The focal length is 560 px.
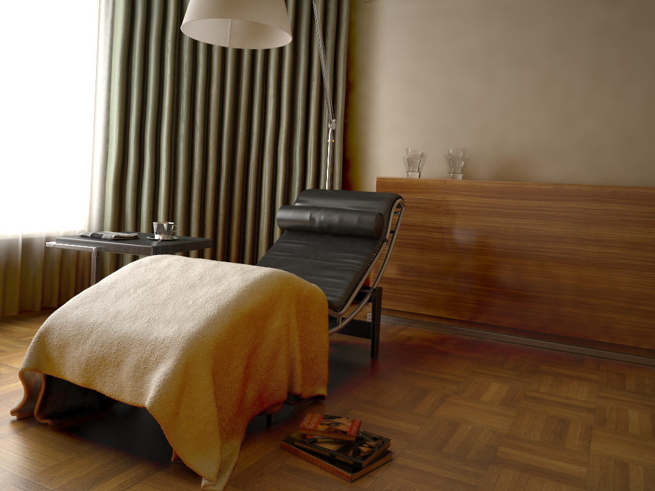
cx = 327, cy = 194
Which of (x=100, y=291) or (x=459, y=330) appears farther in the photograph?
(x=459, y=330)

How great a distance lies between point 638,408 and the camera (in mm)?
2235

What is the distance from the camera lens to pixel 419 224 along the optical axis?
3.40 meters

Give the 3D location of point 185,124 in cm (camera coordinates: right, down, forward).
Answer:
(-89, -44, 355)

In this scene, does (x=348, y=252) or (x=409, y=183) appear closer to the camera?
(x=348, y=252)

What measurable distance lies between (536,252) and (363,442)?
178cm

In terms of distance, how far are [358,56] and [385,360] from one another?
2270 millimetres

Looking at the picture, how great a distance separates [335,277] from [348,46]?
2136 mm

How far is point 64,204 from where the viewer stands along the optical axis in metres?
3.29

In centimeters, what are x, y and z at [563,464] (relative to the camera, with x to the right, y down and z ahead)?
(72, 82, 172)

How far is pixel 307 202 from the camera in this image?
3.07 meters

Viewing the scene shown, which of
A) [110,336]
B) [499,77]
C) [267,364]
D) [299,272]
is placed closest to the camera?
[110,336]

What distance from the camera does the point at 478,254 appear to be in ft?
10.6

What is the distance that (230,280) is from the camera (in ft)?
6.06

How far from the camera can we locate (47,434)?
174 centimetres

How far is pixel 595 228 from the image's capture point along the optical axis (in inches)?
116

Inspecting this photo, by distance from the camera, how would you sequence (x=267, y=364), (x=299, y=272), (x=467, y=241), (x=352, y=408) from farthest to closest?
(x=467, y=241) > (x=299, y=272) > (x=352, y=408) > (x=267, y=364)

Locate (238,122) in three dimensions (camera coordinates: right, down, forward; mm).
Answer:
(-585, -477, 3729)

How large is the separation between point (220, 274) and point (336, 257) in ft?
3.01

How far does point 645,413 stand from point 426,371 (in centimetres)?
86

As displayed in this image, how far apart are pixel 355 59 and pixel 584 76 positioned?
60.6 inches

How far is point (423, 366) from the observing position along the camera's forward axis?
8.61 feet
